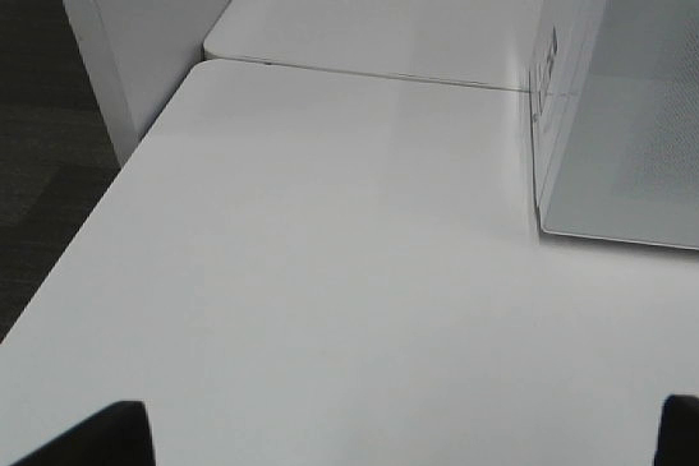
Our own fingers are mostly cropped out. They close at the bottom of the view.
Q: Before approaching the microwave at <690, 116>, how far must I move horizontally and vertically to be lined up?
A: right by 16.8 cm / up by 3.0 cm
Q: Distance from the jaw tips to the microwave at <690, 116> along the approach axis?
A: about 27.2 cm
